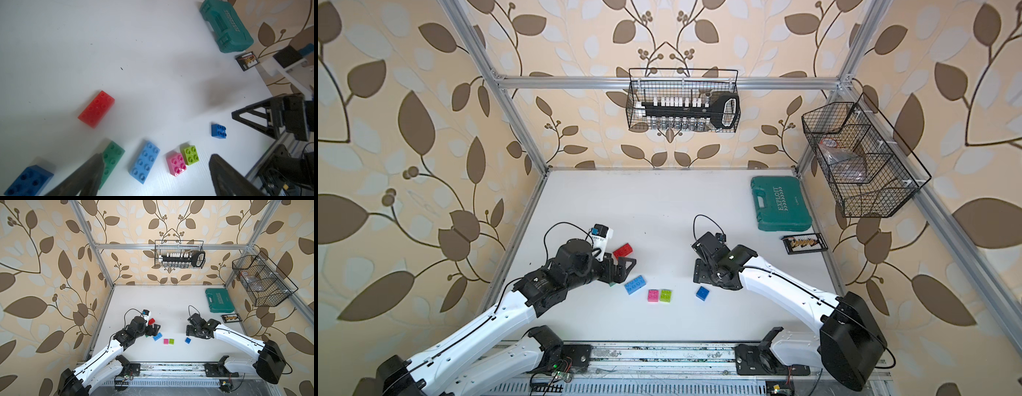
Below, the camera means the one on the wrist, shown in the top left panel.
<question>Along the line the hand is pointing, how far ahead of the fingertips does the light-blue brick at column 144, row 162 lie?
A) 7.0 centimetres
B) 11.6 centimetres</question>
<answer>A</answer>
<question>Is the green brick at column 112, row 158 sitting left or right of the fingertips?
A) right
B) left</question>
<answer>B</answer>
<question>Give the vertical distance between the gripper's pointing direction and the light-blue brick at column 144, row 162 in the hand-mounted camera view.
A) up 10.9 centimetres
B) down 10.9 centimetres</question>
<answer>B</answer>
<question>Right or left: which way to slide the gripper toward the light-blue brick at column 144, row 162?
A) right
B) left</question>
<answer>B</answer>
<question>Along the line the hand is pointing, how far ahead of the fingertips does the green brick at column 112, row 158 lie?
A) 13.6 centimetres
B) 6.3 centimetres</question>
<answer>B</answer>
